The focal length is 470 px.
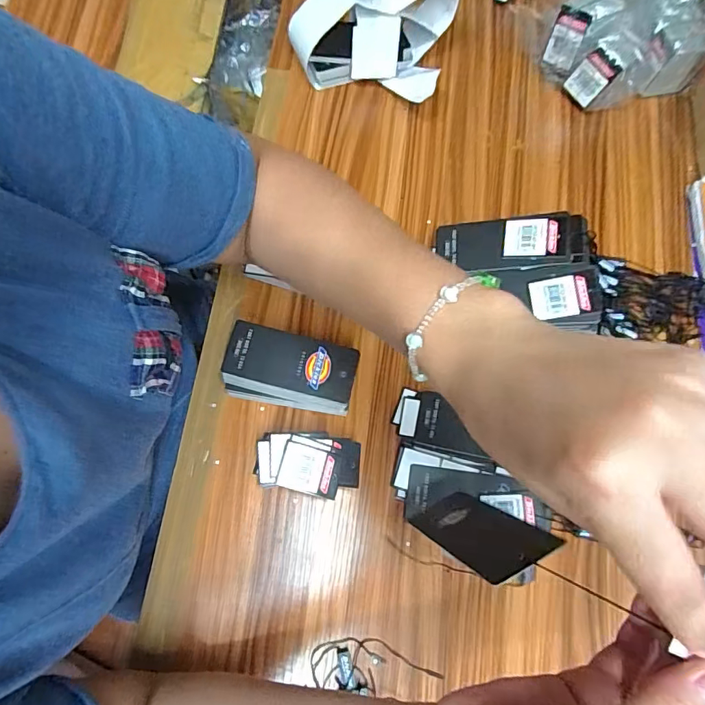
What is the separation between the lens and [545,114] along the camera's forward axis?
567mm

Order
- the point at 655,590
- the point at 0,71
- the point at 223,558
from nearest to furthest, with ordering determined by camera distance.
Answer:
the point at 655,590 → the point at 0,71 → the point at 223,558

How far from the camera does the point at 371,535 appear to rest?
1.293 feet

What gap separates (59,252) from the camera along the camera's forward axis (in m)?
0.198

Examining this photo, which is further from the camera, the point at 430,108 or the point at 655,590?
the point at 430,108

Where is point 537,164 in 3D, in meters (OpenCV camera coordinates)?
(0.195, -0.199, 0.557)

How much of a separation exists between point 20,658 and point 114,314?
175mm

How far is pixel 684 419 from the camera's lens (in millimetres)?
143

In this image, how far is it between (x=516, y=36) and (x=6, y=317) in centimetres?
63.3

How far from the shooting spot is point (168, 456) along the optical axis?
15.21 inches

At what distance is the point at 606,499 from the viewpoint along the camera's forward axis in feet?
0.461

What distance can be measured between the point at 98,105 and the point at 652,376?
0.244 metres

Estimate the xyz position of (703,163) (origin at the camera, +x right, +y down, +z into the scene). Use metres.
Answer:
(0.360, -0.191, 0.556)

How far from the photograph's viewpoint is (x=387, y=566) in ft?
1.275

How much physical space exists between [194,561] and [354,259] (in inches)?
11.01

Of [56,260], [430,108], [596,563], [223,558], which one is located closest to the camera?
[56,260]

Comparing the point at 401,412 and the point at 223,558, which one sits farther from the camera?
the point at 401,412

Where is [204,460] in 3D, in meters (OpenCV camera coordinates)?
(-0.130, 0.096, 0.389)

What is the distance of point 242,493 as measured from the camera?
386mm

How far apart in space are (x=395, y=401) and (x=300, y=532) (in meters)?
0.144

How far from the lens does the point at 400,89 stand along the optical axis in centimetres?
52.0

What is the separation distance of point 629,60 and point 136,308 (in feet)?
1.782

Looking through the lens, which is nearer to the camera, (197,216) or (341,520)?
(197,216)
